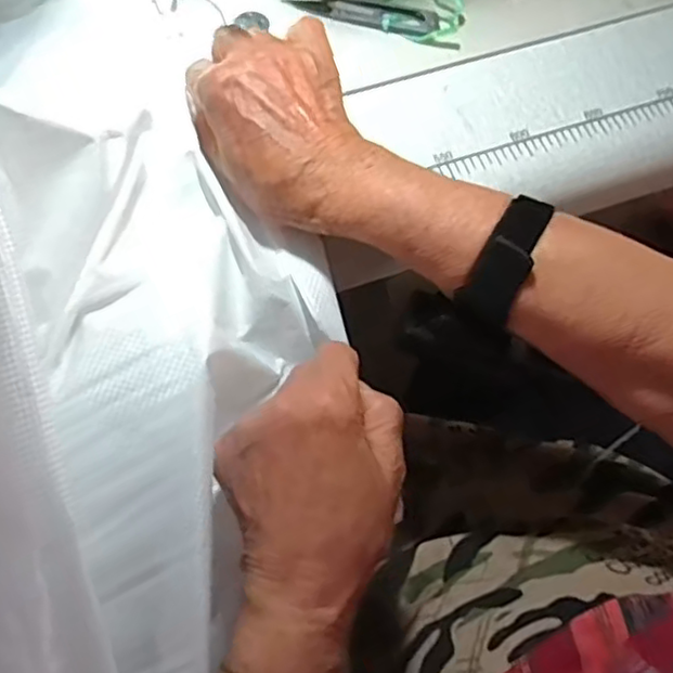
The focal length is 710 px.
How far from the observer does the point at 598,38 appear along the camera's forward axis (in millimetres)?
446

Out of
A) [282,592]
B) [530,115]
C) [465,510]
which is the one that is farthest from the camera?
[465,510]

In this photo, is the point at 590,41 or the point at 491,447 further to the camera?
the point at 491,447

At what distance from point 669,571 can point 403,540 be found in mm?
183

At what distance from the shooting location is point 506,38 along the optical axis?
447 millimetres

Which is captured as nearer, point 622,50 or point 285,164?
point 285,164

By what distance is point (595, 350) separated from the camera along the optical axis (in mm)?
322

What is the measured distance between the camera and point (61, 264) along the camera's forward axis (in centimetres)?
32.4

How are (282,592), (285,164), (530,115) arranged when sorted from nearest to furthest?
(282,592)
(285,164)
(530,115)

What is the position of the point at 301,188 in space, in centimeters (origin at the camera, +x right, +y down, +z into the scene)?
(-1.7, -7.3, 34.7)

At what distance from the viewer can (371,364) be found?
565 millimetres

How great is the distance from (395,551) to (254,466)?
0.24 meters

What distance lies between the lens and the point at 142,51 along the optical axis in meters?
0.42

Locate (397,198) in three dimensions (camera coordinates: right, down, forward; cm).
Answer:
(2.9, -6.6, 33.6)

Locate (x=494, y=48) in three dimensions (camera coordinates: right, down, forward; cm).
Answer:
(10.1, -18.4, 44.5)

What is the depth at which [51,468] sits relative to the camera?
28.8 centimetres

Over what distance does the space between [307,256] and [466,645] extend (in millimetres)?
227

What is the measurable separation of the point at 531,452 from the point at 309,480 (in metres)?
0.26

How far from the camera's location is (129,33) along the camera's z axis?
0.41 m

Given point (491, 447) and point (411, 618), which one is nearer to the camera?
point (411, 618)

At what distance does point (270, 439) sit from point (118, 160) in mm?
147

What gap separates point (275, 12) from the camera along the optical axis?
449 mm

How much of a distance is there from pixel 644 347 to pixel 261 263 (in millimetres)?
192
